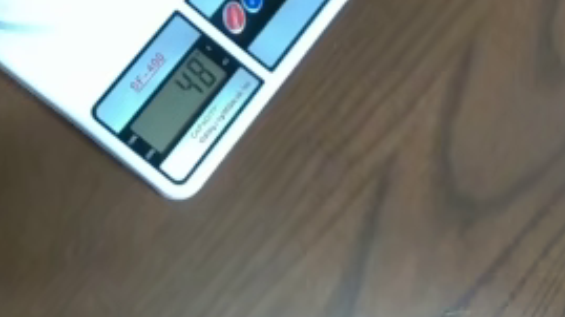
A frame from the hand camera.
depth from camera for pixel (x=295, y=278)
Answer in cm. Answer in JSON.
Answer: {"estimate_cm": 33}
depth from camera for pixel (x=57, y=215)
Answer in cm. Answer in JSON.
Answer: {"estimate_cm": 32}
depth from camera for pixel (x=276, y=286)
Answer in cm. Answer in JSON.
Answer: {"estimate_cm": 33}
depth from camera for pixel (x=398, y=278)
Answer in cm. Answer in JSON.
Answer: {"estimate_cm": 34}
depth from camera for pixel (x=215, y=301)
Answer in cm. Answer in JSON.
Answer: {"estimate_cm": 32}
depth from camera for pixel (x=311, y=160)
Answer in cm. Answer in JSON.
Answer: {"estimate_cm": 35}
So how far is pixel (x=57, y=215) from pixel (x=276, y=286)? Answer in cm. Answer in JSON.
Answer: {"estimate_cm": 11}
